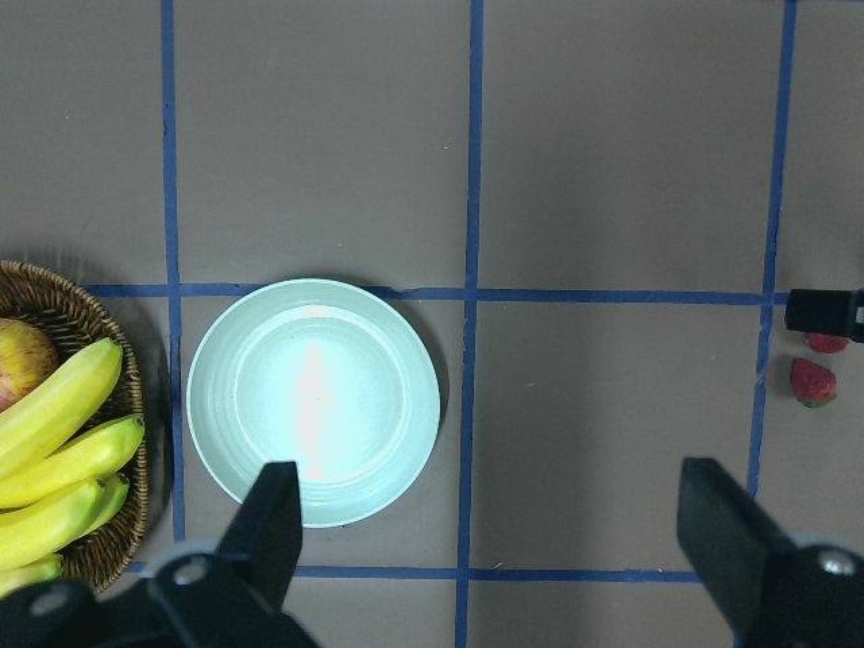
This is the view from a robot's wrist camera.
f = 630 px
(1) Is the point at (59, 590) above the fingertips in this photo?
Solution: no
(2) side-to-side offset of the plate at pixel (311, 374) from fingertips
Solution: 12.6 cm to the left
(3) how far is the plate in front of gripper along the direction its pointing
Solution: approximately 34.1 cm
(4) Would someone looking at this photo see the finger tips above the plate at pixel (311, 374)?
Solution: no
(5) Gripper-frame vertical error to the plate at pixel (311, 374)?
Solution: 7.6 cm down
